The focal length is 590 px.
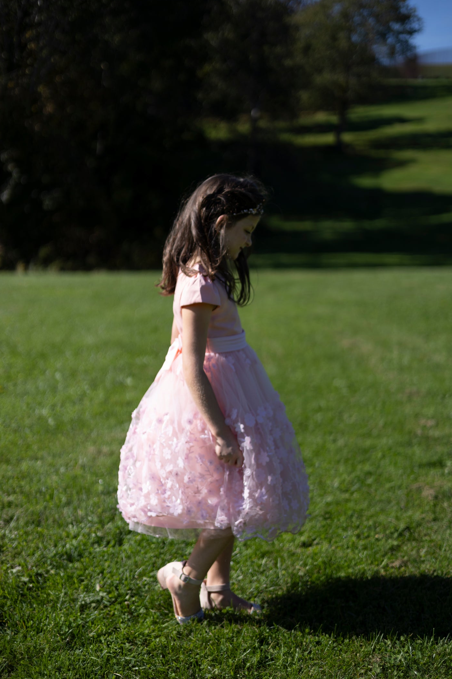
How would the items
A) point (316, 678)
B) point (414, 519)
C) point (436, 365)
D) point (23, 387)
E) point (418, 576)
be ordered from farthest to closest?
1. point (436, 365)
2. point (23, 387)
3. point (414, 519)
4. point (418, 576)
5. point (316, 678)

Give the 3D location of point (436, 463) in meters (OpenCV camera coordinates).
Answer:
(1.36, 0.80, 3.82)

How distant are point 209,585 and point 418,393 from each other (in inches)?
134

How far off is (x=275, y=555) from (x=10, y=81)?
2.90m

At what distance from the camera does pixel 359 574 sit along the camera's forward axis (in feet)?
8.64

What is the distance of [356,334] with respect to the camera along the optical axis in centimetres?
748

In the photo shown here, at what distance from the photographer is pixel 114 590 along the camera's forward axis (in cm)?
244

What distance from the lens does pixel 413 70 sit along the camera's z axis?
2105 centimetres

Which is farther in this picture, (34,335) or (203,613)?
(34,335)

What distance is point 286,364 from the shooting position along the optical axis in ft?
19.9

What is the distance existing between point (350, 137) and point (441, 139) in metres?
6.65

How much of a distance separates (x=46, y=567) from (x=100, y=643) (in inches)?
20.1

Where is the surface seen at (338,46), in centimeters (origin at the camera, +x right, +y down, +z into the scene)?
(583, -1521, 3076)

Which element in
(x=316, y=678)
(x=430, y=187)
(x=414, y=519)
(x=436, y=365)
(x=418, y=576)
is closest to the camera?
(x=316, y=678)

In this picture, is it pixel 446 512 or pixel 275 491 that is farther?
pixel 446 512

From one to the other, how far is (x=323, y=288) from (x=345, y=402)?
6.69 m

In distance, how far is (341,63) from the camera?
104 feet

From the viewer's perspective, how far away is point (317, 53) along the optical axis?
30074 mm

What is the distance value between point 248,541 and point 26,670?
121 centimetres

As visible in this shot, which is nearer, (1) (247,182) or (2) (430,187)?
(1) (247,182)

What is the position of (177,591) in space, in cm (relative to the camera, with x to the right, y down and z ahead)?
(-18, 96, 226)

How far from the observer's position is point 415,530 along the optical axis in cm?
301

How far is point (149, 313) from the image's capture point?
7941mm
